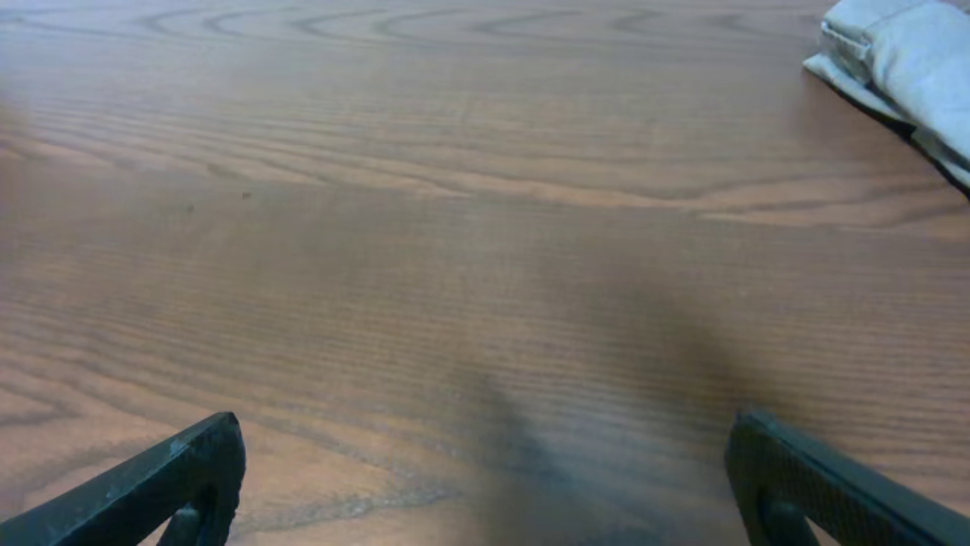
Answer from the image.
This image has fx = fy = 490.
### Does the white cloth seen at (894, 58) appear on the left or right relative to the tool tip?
right

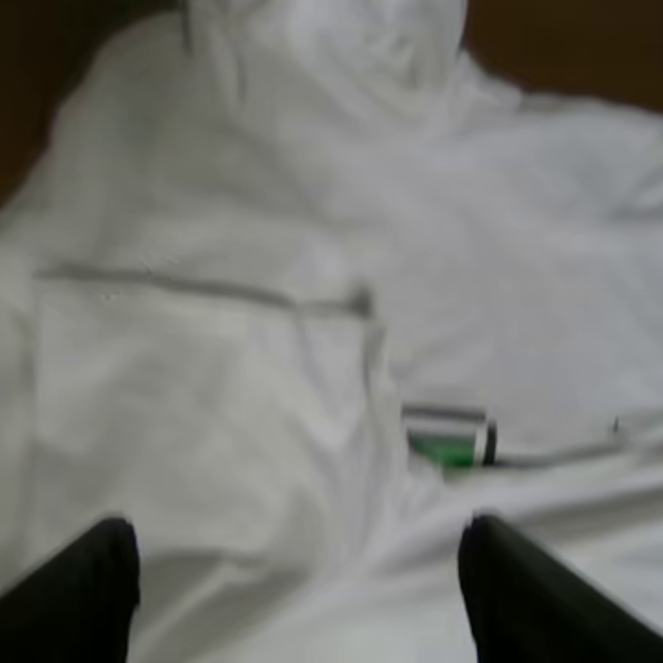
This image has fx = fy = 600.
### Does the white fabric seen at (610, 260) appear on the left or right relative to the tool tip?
right

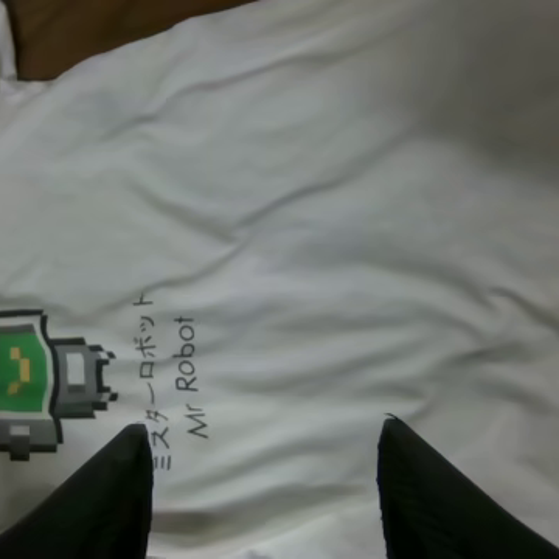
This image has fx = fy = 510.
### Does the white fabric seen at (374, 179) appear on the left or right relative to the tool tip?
right

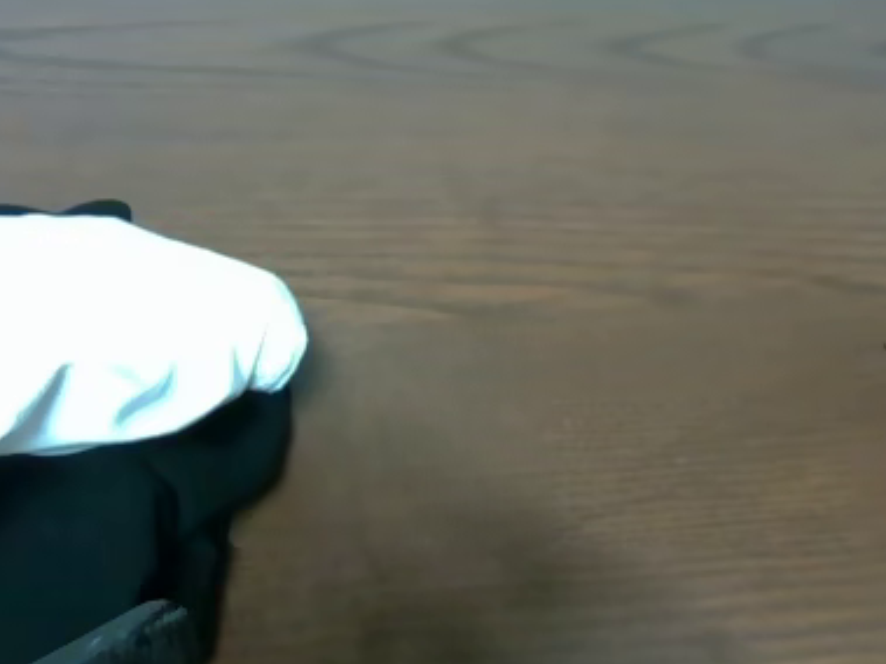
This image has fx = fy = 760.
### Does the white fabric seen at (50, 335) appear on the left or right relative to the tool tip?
left

